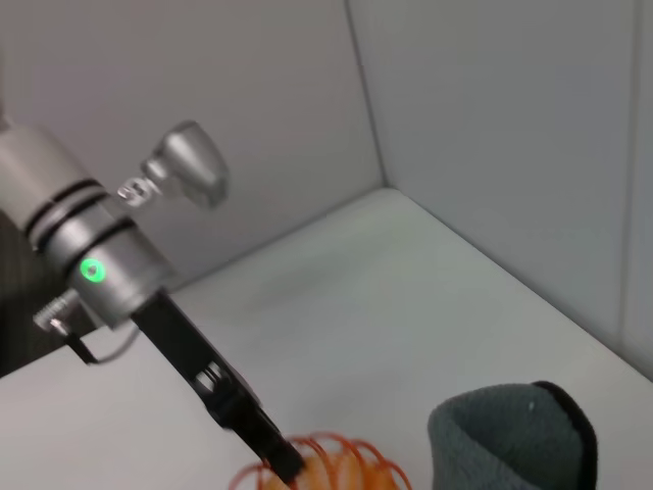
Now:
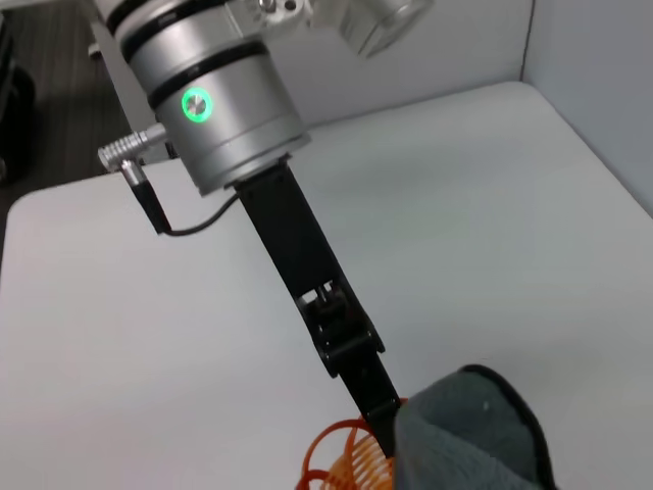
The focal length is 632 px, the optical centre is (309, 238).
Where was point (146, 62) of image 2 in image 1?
[54, 251]
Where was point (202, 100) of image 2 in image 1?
[96, 266]
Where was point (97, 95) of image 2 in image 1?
[48, 284]
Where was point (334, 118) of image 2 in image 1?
[244, 251]
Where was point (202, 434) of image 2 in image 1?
out of view
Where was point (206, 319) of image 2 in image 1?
[162, 441]
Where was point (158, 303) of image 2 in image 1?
[120, 440]
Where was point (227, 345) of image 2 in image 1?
[182, 459]
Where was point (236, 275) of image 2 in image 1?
[180, 398]
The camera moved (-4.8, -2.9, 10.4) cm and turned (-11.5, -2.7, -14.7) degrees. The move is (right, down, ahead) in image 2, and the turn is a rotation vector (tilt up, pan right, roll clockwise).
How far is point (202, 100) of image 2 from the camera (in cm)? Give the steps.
Same point in image 1: (96, 266)
Lens distortion: small
Corrected for the turn = (96, 266) rotated by (11.5, 2.7, 14.7) degrees = (141, 88)
Shift in x = 141 - 202 = -61 px
Pixels from centre = 141 - 309 = -168 px
Depth = (focal length * move right - pixels from centre * move ahead) / shift = (632 * (-4.8) - (-168) * 10.4) / (-61) = (-3033.6 - (-1747.2)) / (-61) = -1286.4 / (-61) = 21.1 cm
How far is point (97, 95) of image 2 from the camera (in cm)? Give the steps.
Same point in image 1: (48, 284)
Lens distortion: small
Corrected for the turn = (48, 284) rotated by (11.5, 2.7, 14.7) degrees = (91, 94)
Shift in x = 91 - 97 = -6 px, too small to triangulate
Depth by eye ~ 153.3 cm
